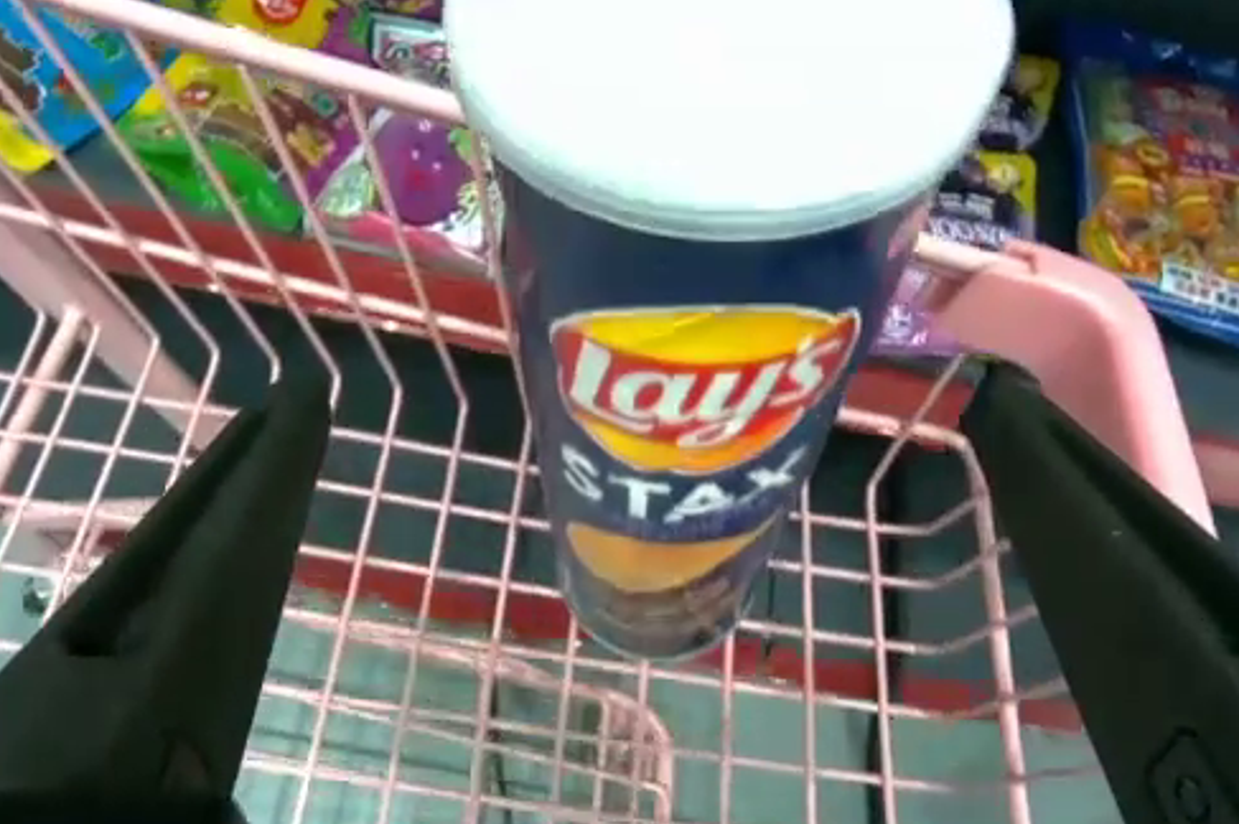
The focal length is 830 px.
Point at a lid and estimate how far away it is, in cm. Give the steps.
Position in the image: (721, 103)
Edge pixels: (464, 104), (988, 104)
Size in pixels = 988 - 464 = 524 px
Physical size ~ 6.4 cm
Distance = focal length * physical size / size in pixels = 830 * 6.4 / 524 = 10.1 cm
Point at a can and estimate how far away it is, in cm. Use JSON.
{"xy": [708, 237], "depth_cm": 9.9}
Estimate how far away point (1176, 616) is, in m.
0.08
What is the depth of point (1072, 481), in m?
0.10
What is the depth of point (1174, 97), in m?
0.53
